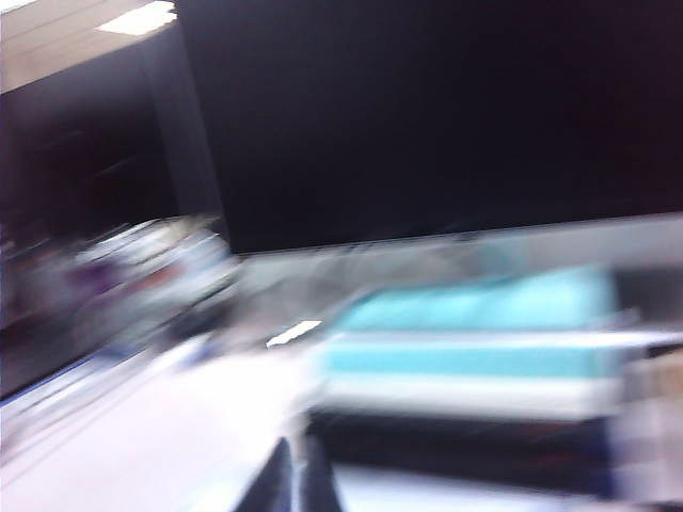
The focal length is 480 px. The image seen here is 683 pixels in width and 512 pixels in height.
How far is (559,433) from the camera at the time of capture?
36.8 centimetres

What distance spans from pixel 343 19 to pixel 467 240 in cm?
22.4

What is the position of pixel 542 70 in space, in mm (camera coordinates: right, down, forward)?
(154, -145, 385)

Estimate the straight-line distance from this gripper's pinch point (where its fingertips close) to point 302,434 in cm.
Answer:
38.3

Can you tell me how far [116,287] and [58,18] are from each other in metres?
0.466

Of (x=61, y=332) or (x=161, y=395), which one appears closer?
(x=161, y=395)

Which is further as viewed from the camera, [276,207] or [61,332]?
[61,332]

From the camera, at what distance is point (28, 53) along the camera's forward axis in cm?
85.9

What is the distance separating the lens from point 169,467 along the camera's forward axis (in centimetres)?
50.2

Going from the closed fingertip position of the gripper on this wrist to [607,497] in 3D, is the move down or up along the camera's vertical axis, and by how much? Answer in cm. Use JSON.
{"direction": "down", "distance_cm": 13.8}

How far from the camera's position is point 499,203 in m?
0.423

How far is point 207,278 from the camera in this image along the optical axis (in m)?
0.918

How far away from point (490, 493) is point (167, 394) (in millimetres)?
454

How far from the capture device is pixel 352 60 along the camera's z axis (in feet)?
1.414

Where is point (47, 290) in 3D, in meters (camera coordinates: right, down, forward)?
(-0.544, 0.066, 0.884)

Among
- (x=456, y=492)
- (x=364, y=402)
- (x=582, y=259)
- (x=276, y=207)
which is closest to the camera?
(x=456, y=492)

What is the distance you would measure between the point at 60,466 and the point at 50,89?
637 millimetres

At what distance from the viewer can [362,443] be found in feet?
1.404

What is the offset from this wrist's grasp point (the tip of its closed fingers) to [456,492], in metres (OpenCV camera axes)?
(0.096, 0.153, 0.294)

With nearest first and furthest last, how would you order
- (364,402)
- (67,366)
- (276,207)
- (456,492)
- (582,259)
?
(456,492)
(364,402)
(276,207)
(582,259)
(67,366)

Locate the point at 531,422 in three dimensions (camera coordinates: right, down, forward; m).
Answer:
(0.144, 0.132, 0.382)

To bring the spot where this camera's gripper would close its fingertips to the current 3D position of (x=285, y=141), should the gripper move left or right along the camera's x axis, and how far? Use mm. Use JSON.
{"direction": "left", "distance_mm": 52}

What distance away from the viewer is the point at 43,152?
883 mm

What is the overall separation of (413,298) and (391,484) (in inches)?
7.86

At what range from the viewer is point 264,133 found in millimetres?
482

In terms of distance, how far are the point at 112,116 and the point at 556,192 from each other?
726 millimetres
